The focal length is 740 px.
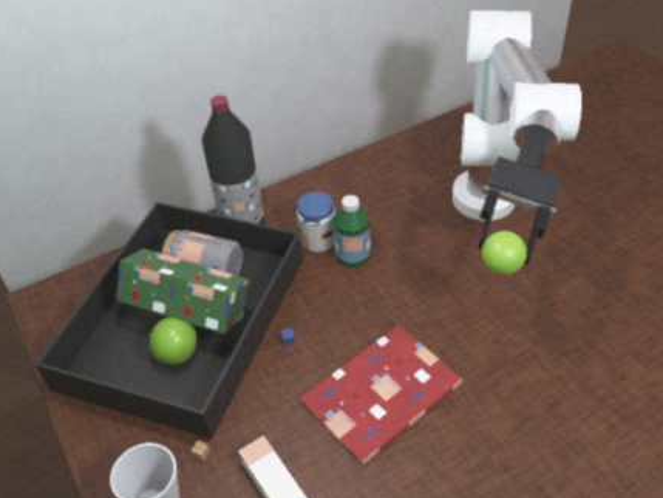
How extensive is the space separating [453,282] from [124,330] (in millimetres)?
602

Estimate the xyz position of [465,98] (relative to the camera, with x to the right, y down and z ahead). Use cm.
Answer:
(37.4, -41.9, 205.9)

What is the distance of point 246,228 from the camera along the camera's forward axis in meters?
1.410

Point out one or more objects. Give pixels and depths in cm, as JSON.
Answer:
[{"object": "jar", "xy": [204, 251], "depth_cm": 134.3}, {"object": "cup", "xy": [146, 481], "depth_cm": 111.4}, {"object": "bottle", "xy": [351, 234], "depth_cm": 134.3}]

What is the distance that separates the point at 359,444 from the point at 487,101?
659 mm

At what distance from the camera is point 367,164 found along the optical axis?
1615 millimetres

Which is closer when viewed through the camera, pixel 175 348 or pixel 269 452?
pixel 269 452

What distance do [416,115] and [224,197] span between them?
2.617 feet

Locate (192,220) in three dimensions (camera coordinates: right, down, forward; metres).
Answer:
(-0.270, -0.056, 1.450)

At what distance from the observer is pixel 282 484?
107.6 centimetres

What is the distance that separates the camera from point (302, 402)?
1.210 meters

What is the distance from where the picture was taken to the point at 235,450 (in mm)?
1159

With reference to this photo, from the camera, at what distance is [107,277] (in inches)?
52.61

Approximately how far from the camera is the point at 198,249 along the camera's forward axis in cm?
134.6

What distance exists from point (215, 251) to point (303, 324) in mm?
205

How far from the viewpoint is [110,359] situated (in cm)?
128.8
